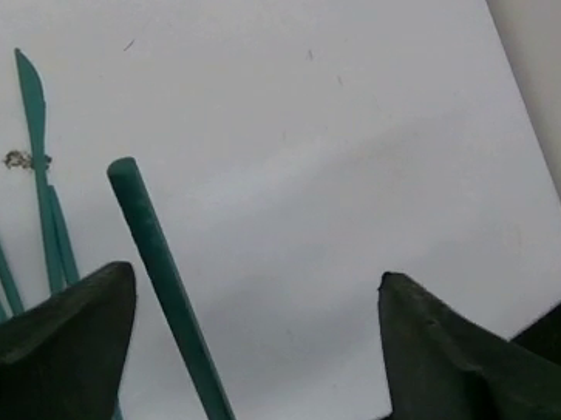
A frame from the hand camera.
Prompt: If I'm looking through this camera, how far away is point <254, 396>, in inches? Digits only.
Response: 17.8

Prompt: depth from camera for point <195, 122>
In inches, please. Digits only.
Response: 18.2

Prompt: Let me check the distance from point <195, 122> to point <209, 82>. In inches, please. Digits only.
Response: 1.4

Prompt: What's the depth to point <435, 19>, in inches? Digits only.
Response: 25.4

